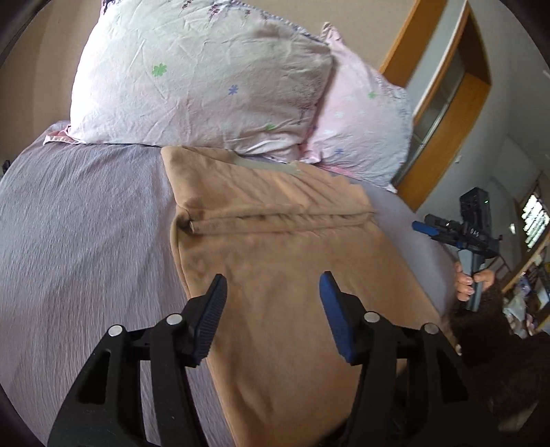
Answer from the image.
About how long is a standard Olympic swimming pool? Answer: 50 metres
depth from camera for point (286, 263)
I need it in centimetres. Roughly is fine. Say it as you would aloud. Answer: twenty-five centimetres
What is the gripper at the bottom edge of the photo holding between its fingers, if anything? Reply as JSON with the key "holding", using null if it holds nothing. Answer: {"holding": null}
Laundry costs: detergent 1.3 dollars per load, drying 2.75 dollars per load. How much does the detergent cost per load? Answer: The detergent costs 1.3 dollars per load.
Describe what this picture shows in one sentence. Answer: A black gripper is open over a tan piece of clothing spread on a bed with pale, patterned pillows, while another black gripper device is held at the right.
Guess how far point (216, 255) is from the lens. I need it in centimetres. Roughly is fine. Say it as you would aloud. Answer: twenty-one centimetres
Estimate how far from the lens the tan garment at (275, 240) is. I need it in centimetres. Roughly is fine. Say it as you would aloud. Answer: twenty-seven centimetres
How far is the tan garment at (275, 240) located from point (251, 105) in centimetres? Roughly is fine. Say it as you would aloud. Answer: twenty-six centimetres
